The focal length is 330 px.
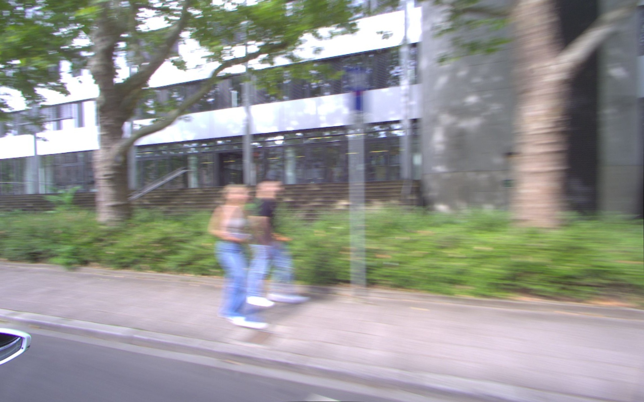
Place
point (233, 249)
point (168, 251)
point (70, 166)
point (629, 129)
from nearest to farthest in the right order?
point (233, 249)
point (168, 251)
point (629, 129)
point (70, 166)

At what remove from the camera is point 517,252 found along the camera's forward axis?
441 cm

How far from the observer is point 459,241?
5.22m

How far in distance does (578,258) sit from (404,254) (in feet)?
7.34

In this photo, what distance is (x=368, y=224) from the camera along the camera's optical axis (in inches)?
259

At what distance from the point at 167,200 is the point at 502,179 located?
14.3 meters

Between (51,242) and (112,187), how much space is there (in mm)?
1636

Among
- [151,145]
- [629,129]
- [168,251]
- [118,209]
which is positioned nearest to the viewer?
[168,251]

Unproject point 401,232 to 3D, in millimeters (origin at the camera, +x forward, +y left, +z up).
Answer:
(6009, -1444, -446)

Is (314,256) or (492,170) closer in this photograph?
(314,256)

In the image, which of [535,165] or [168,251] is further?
[168,251]

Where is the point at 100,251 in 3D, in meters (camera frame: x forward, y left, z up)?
(6.80, 4.58, -0.87)

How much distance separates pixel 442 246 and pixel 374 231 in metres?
1.42

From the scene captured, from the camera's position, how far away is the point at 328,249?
5.98 meters

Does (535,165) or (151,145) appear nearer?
(535,165)

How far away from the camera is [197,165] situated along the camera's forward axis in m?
23.1

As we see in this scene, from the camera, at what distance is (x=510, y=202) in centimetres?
1133

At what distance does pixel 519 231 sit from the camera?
16.2 feet

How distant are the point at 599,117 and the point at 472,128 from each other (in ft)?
12.2

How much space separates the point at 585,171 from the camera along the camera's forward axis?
10644mm

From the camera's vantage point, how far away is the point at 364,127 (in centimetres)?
486

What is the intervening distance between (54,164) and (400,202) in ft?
95.3

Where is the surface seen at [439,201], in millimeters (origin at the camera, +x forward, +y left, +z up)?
(12339, -4382, 206)
